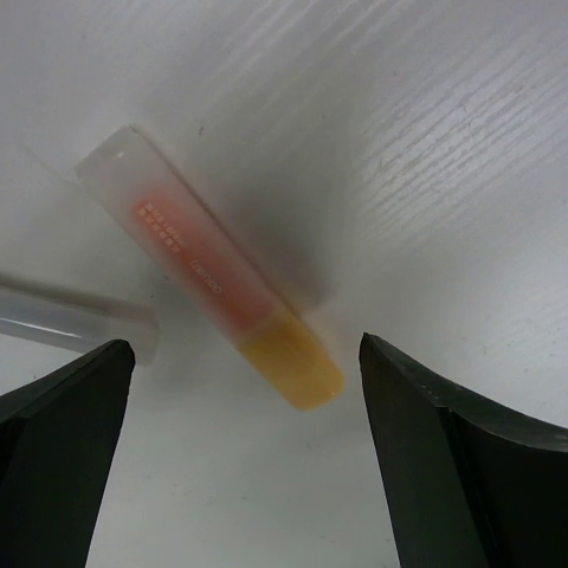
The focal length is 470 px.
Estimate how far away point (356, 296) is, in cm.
17.1
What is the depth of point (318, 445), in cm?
21.9
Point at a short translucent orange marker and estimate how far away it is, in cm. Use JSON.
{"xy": [126, 174], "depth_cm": 13.9}
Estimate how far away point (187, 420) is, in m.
0.209
